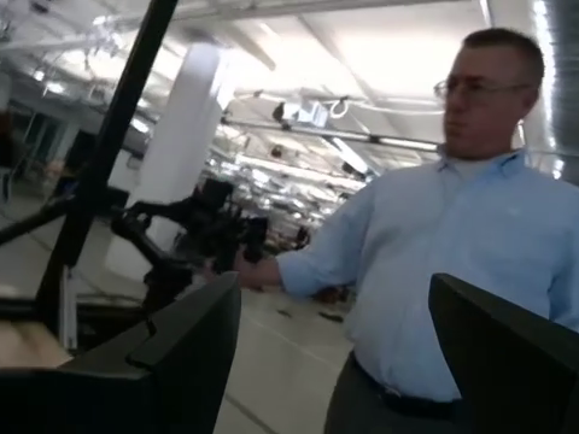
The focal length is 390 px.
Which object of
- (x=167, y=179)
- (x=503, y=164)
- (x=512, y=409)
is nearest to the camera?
(x=512, y=409)

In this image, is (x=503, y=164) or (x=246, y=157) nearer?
(x=503, y=164)

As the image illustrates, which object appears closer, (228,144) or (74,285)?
(74,285)

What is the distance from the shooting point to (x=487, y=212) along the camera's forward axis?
1.944 feet

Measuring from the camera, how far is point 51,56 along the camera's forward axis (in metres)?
4.12

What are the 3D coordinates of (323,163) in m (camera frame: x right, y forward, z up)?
(0.402, 4.556, 0.625)

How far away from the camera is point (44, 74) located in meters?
4.15

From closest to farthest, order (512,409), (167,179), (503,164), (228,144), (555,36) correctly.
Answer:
1. (512,409)
2. (503,164)
3. (555,36)
4. (167,179)
5. (228,144)

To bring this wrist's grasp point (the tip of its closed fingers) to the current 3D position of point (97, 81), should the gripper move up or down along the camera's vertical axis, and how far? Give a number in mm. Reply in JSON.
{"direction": "up", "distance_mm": 1454}

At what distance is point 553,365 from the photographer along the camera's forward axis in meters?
0.06

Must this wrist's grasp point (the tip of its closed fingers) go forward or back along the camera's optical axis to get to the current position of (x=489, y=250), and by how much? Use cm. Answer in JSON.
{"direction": "forward", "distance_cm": 46.8}

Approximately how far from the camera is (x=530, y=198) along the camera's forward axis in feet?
1.91

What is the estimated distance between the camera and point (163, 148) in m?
3.43

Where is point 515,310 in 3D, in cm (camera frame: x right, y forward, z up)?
(4.7, 7.9, -1.9)

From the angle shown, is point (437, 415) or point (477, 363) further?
point (437, 415)

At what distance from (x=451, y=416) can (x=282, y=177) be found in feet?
13.42

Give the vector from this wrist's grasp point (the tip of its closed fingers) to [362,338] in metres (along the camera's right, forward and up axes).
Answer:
(0.116, 0.577, -0.195)

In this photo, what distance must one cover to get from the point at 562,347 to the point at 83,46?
4.89m

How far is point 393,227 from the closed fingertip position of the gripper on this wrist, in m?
0.58

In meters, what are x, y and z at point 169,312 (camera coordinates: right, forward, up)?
(-0.024, 0.078, -0.019)

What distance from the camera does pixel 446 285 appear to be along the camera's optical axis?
3.74 inches

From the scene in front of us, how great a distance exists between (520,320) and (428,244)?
22.56 inches

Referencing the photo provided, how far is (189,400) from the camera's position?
71 millimetres

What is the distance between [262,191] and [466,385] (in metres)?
4.62

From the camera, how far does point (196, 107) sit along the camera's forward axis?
3.45 metres

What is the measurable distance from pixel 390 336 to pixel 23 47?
4937mm

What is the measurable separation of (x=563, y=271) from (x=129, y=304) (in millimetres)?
927
